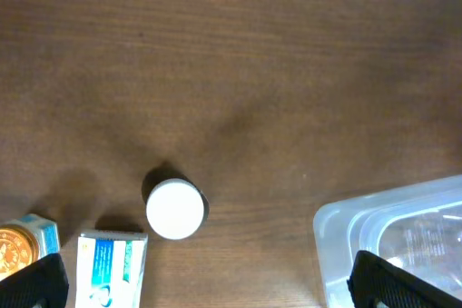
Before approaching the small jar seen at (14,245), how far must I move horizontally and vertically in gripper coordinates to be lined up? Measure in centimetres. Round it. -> You'd move 13 centimetres to the left and 6 centimetres down.
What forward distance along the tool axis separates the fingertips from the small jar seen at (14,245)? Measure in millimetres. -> Roughly 82 millimetres.
